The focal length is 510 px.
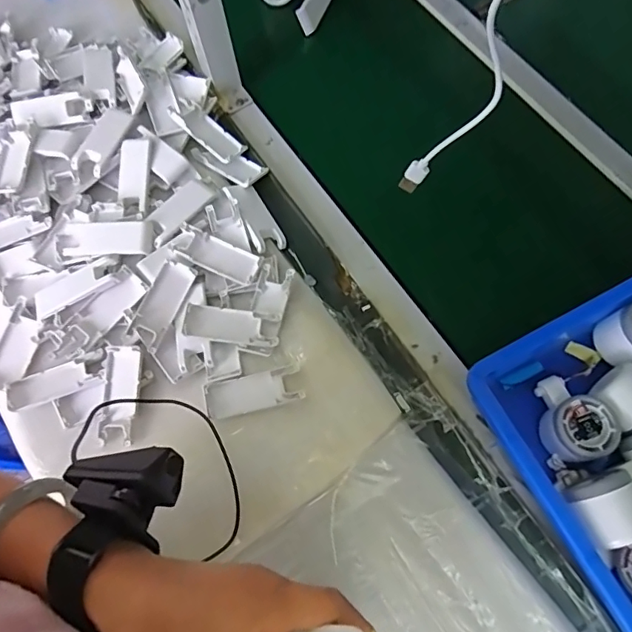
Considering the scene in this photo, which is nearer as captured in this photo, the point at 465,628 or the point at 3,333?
the point at 465,628

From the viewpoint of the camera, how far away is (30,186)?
0.613 meters

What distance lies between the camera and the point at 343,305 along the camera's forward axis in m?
0.591

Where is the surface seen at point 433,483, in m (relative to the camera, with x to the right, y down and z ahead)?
(0.117, 0.168, 0.511)

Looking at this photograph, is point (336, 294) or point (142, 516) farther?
point (336, 294)

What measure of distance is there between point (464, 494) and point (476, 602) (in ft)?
0.311

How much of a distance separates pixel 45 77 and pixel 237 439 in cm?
56.3

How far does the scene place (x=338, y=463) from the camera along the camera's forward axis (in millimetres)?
513

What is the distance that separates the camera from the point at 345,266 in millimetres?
606

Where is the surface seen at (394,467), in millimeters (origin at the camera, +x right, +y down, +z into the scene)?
(79, 154, 520)

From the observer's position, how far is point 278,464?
1.680 feet

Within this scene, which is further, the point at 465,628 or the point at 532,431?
the point at 532,431

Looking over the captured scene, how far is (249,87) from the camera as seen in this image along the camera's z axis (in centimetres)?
70.9

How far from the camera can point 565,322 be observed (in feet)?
1.642

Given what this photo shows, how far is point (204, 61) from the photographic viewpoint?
666 millimetres

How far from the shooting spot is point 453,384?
1.813 feet

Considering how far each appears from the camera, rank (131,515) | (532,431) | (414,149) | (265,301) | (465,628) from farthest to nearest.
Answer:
(414,149)
(265,301)
(532,431)
(465,628)
(131,515)

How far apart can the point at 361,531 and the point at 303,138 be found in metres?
0.545

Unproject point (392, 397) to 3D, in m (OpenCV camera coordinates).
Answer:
(0.082, 0.087, 0.544)

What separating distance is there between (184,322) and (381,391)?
22.5 centimetres

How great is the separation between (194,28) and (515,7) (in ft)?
1.646

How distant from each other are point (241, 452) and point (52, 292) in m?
0.278

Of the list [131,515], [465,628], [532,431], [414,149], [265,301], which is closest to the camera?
[131,515]
